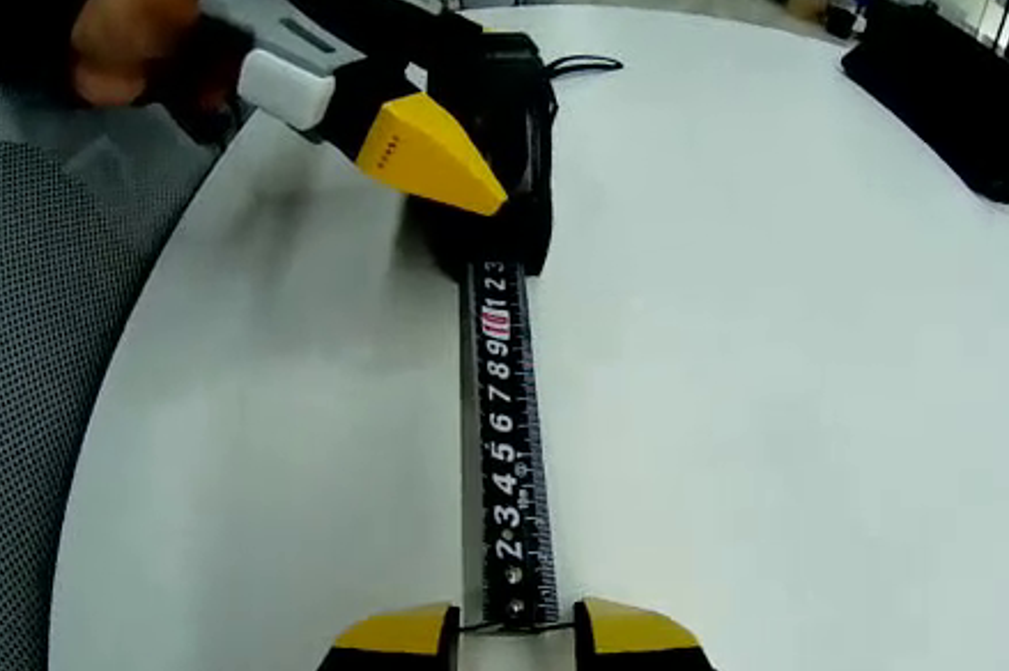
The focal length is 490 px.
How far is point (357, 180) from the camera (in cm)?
24.4
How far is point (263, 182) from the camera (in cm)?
25.5
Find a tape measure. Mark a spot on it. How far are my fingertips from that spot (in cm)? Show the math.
Where the fingertips would meet: pixel (515, 598), depth ~ 12.5 cm
Tape measure: pixel (506, 495), depth ~ 13.5 cm
Forward = object depth - fingertip depth = 13.5 - 12.5 = 1.0 cm
Right of the fingertips ~ -0.2 cm
Down from the fingertips ~ -2.8 cm
Straight-line distance = sqrt(forward**2 + right**2 + down**2) = sqrt(1.0**2 + (-0.2)**2 + (-2.8)**2) = 3.0 cm
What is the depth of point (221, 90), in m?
0.143
